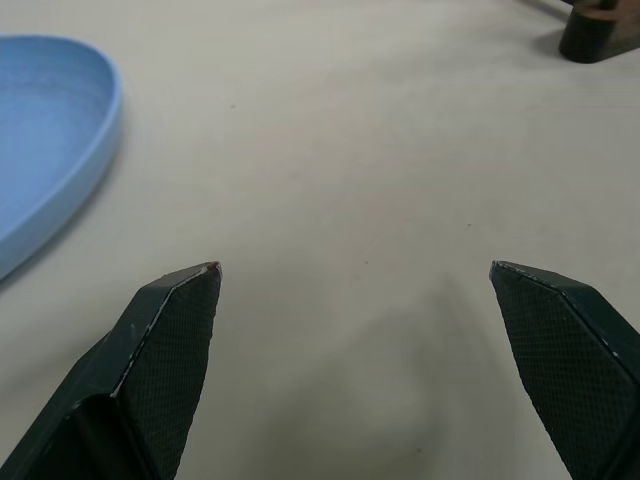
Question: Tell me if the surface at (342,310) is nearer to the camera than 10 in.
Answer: Yep

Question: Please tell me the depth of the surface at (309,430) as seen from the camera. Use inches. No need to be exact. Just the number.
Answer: 4

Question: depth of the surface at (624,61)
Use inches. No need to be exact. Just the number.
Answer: 8

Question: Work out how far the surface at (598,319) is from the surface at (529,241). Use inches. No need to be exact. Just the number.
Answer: 3

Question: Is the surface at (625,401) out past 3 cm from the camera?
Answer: Yep

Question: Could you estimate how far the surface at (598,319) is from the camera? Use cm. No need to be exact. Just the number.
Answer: 7

